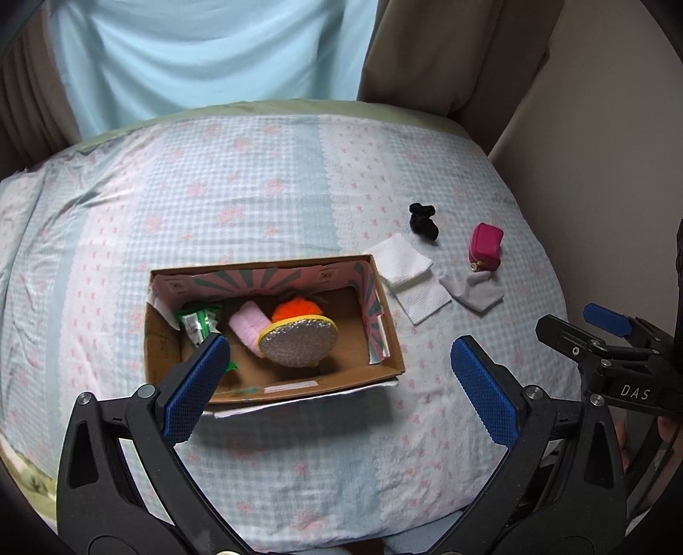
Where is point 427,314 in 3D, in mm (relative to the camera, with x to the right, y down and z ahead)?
(149, 93, 434)

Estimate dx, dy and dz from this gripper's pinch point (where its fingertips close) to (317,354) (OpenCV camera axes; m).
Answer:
(-0.034, 0.094, 0.215)

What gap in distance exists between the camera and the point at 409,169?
23.71 inches

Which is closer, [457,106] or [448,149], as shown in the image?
[448,149]

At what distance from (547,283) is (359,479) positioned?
23.29 inches

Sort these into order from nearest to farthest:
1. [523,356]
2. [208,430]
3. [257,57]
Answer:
[208,430], [523,356], [257,57]

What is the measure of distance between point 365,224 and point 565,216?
0.664 metres

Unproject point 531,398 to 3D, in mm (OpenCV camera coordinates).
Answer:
(62, 45, 60)

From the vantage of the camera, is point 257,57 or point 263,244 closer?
point 263,244

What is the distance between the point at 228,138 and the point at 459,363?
667 mm

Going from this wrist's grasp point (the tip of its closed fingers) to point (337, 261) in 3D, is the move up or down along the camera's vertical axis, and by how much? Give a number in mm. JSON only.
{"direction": "up", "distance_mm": 35}

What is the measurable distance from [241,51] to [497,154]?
1.038 meters

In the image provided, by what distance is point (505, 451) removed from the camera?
316 mm

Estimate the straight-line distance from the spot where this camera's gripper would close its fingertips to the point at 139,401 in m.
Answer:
0.100

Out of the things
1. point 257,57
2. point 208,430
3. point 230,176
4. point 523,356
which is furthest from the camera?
point 257,57

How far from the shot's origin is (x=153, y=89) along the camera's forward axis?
65.5 cm

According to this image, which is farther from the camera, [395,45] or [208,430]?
[395,45]

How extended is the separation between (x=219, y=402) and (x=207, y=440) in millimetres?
131

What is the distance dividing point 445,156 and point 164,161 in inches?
29.27

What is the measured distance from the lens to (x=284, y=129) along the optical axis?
23.66 inches

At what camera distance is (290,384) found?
0.303 meters

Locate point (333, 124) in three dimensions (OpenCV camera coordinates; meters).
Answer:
(-0.025, -0.366, 0.636)

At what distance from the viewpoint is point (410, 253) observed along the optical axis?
487 millimetres

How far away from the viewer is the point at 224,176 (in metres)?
0.507

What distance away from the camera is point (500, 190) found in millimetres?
635

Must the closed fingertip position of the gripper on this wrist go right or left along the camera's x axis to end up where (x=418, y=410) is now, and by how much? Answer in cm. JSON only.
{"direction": "right", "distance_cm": 12.1}

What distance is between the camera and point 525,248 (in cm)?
54.6
